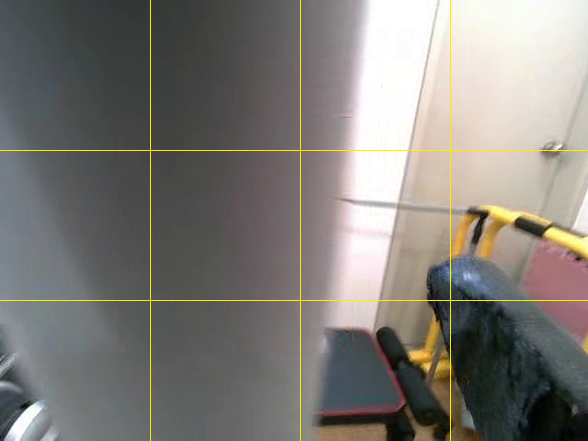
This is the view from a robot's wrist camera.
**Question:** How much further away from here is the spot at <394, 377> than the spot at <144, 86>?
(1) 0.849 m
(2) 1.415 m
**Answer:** (1)

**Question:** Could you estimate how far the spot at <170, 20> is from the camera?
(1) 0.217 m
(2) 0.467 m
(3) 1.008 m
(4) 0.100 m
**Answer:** (4)

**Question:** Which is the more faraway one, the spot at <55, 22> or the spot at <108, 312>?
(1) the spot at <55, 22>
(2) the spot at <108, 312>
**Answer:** (2)

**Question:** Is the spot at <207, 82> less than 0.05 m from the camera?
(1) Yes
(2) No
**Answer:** (2)

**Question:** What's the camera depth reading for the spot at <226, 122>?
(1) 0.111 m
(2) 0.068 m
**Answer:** (1)

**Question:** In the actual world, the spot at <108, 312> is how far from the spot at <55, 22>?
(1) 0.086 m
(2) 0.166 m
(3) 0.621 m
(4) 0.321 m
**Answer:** (1)

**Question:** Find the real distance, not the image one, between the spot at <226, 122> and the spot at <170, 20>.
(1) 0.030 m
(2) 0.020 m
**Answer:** (1)

